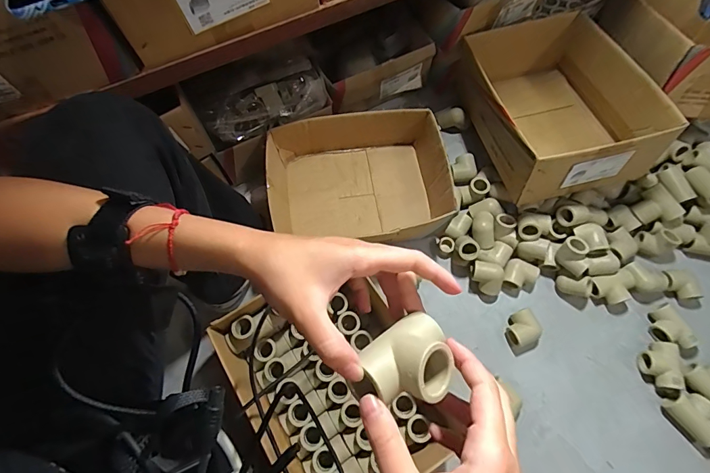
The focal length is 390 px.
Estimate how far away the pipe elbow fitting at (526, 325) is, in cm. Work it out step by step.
Endpoints: (523, 308), (523, 345)
Real size ≈ 6.0 cm
Size in pixels = 345 − 308 = 37 px
Depth = focal length × real size ÷ size in pixels = 390 × 6.0 ÷ 37 = 63.2 cm
